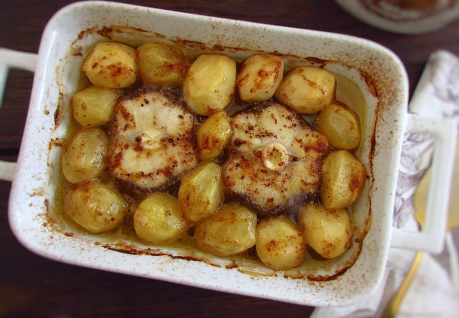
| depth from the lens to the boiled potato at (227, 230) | 46 cm |
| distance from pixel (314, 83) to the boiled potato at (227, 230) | 14 cm |
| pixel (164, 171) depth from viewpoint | 47 cm |
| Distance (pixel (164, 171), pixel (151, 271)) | 8 cm |
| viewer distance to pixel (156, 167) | 48 cm |
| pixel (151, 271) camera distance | 45 cm |
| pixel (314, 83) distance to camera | 47 cm |
